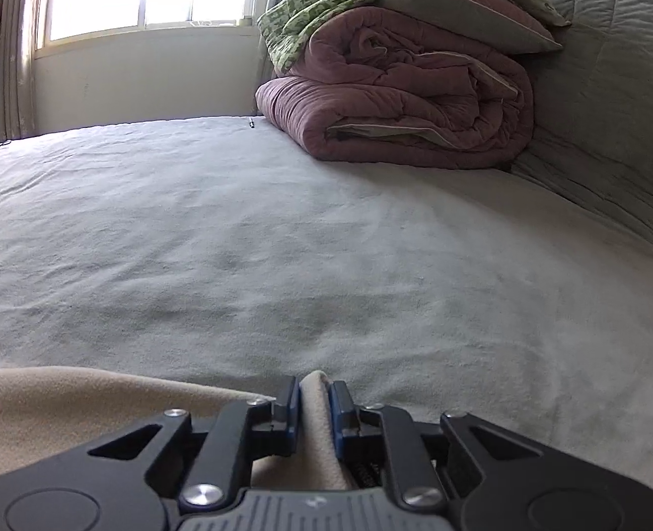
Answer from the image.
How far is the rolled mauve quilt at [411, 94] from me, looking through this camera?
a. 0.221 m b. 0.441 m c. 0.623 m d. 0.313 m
c
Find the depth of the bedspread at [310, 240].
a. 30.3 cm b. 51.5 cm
a
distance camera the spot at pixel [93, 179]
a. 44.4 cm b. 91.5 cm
a
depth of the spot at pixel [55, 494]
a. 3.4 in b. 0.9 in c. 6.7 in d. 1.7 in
d
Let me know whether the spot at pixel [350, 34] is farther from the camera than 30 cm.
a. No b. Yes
b
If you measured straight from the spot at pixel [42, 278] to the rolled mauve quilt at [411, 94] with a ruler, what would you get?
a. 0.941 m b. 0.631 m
b
